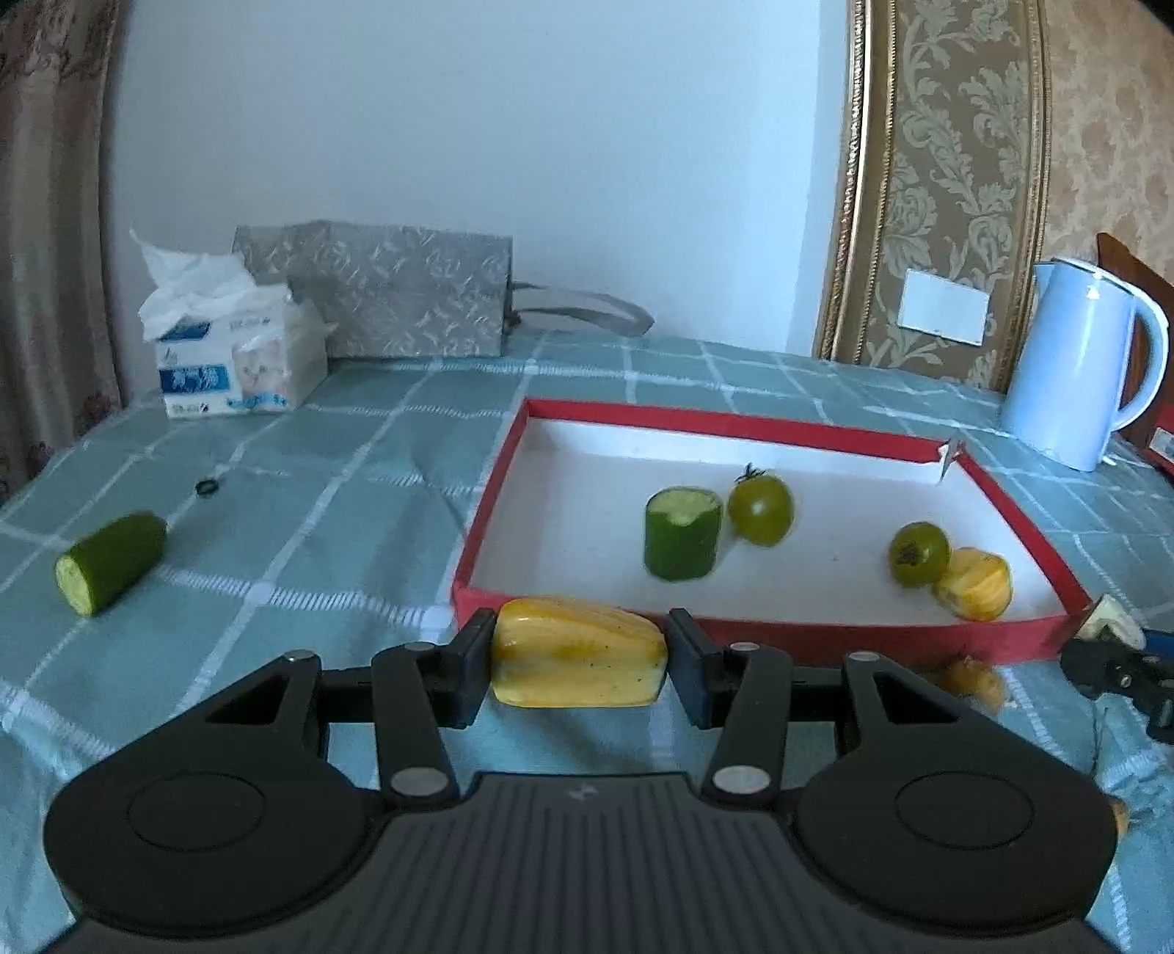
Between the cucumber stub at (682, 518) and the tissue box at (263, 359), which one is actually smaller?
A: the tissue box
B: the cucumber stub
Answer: B
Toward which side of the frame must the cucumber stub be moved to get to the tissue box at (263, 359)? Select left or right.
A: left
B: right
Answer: A
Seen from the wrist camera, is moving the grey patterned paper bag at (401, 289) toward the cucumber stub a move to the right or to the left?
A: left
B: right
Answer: B
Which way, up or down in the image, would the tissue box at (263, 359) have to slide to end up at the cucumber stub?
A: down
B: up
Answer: A
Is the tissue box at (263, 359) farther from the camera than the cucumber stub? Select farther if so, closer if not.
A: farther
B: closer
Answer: A
